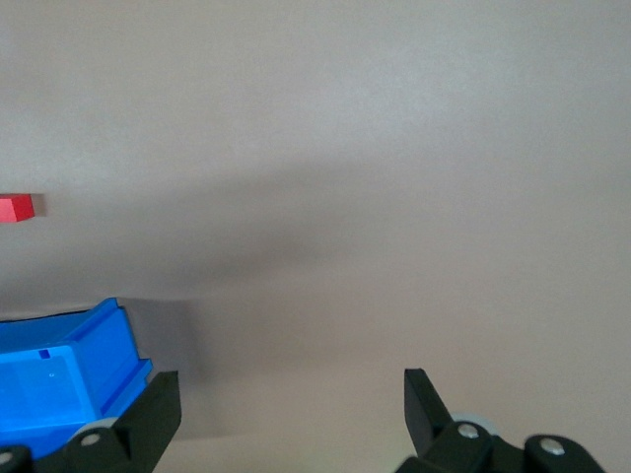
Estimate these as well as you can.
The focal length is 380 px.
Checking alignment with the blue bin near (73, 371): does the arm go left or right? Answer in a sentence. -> The blue bin near (73, 371) is positioned to the gripper's left.
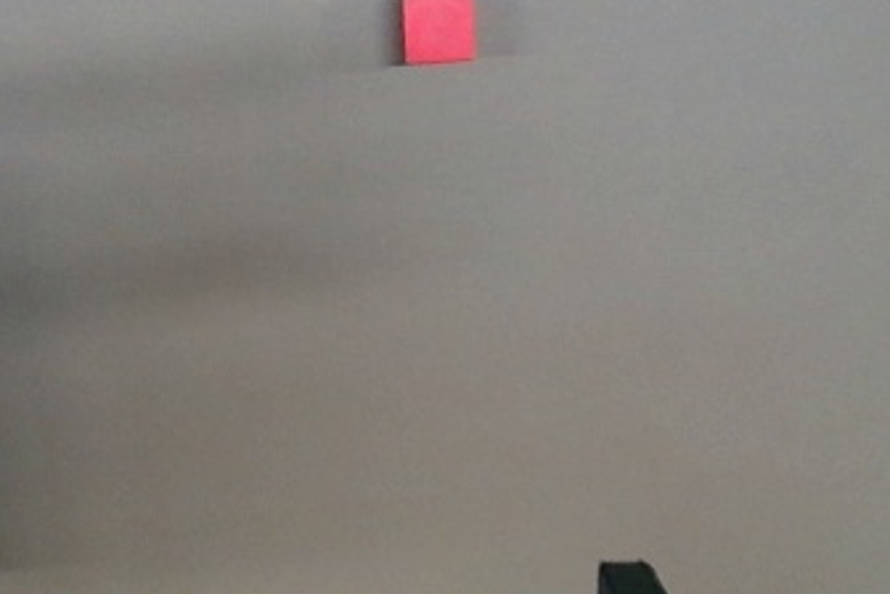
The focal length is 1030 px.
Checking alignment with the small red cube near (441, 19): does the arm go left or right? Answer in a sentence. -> The small red cube near (441, 19) is positioned to the gripper's right.
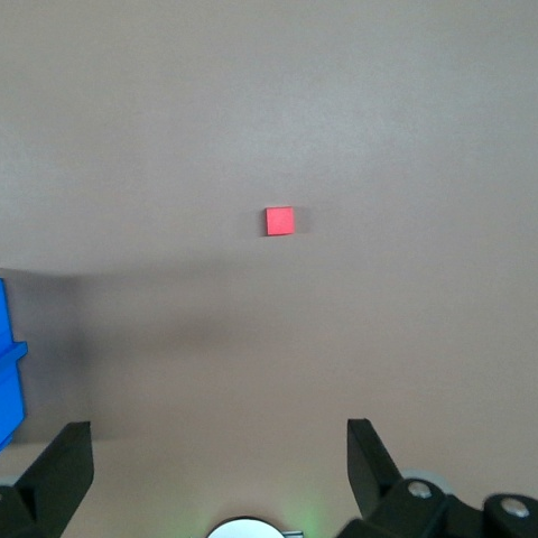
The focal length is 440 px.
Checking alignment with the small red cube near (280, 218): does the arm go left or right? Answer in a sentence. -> The small red cube near (280, 218) is positioned to the gripper's right.
